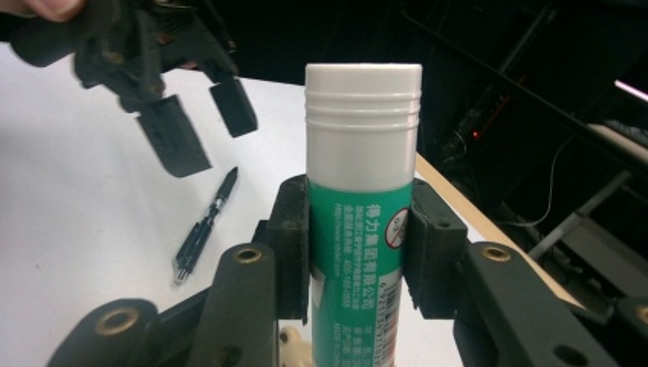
I'd like the distance from the camera to the surface at column 528, row 207.
Answer:
1.49 m
Given the green-and-white glue stick at column 362, row 190 and the surface at column 410, row 26, return the one closer to the camera.
Answer:
the green-and-white glue stick at column 362, row 190
How far from the camera would you say the surface at column 329, row 178 is?
Answer:
0.08 m
Estimate depth: the surface at column 593, row 57.
Answer:
1.34 m
Would you say the surface at column 456, row 231 or the surface at column 439, row 97 is farther from the camera?
Answer:
the surface at column 439, row 97
From the camera, how far is the surface at column 613, row 63?
Answer:
1.27 m
